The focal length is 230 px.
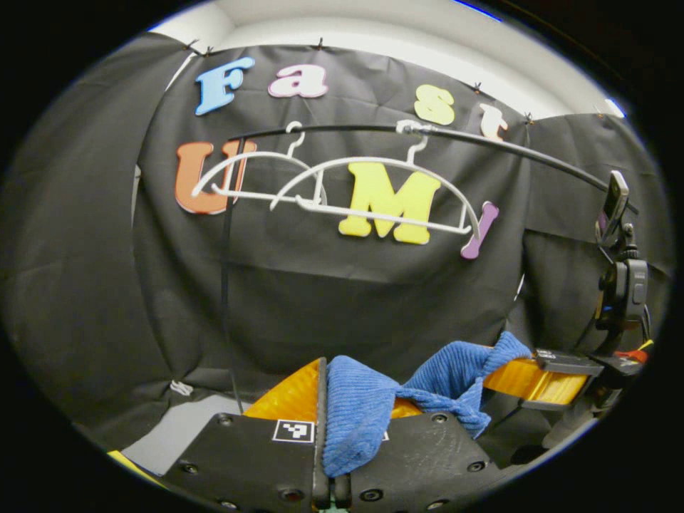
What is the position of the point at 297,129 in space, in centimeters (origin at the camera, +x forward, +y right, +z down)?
(36.5, -8.2, -27.6)

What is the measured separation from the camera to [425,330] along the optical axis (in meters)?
0.879

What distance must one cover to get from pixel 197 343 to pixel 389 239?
941 millimetres

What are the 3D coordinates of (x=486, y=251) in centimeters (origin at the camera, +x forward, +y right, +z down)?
(78.5, 58.5, -2.7)

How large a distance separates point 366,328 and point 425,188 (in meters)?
0.625

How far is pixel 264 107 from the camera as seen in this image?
0.595 metres

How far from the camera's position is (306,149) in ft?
2.154

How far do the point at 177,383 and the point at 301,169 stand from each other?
1.201 m

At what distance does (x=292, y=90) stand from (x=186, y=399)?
158.6 centimetres

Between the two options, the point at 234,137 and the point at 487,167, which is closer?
the point at 234,137

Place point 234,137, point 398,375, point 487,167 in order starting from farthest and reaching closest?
point 398,375 → point 487,167 → point 234,137

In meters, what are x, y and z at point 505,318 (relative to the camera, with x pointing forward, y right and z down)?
(0.819, 0.762, 0.321)

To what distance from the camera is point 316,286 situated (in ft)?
2.519

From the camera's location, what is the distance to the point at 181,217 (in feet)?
2.072

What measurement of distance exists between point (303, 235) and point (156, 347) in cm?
85.3

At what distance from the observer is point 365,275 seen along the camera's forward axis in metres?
0.777

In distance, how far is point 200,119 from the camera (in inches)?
21.95

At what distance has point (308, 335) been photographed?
822 mm

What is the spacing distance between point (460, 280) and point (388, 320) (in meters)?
0.342

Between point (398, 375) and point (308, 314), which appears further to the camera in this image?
point (398, 375)

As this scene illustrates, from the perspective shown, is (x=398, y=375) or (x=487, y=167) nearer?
(x=487, y=167)

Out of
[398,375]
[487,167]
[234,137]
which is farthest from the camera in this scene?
[398,375]

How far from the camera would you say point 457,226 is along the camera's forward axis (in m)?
0.758
